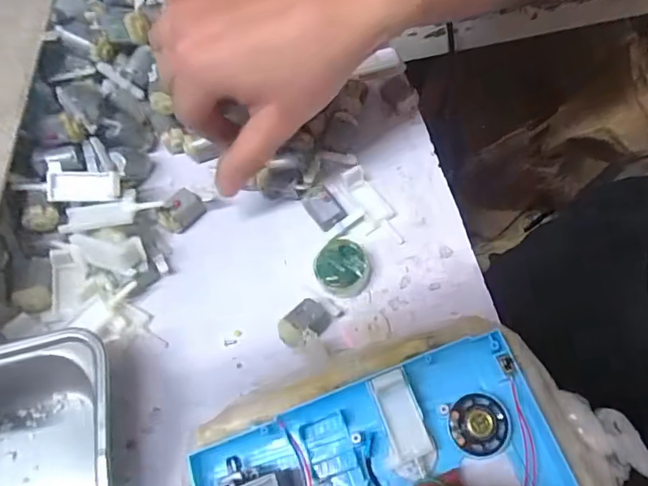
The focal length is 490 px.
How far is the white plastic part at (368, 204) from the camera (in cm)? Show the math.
Edge pixels: (361, 167), (394, 238)
Actual size ≈ 5.2 cm
Apparent size = √((394 − 361)² + (238 − 167)²) = 78 px
Depth = focal length × actual size ÷ apparent size = 490 × 5.2 ÷ 78 = 32.7 cm
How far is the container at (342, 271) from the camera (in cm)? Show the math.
Edge pixels: (342, 237), (342, 297)
Actual size ≈ 3.7 cm
Apparent size = 297 − 237 = 60 px
Depth = focal length × actual size ÷ apparent size = 490 × 3.7 ÷ 60 = 30.2 cm
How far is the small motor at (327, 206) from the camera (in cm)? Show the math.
Edge pixels: (308, 190), (337, 224)
Actual size ≈ 2.9 cm
Apparent size = √((337 − 308)² + (224 − 190)²) = 45 px
Depth = focal length × actual size ÷ apparent size = 490 × 2.9 ÷ 45 = 31.6 cm
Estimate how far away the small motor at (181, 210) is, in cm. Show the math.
Edge pixels: (164, 228), (198, 195)
Actual size ≈ 3.1 cm
Apparent size = √((198 − 164)² + (228 − 195)²) = 47 px
Depth = focal length × actual size ÷ apparent size = 490 × 3.1 ÷ 47 = 32.3 cm
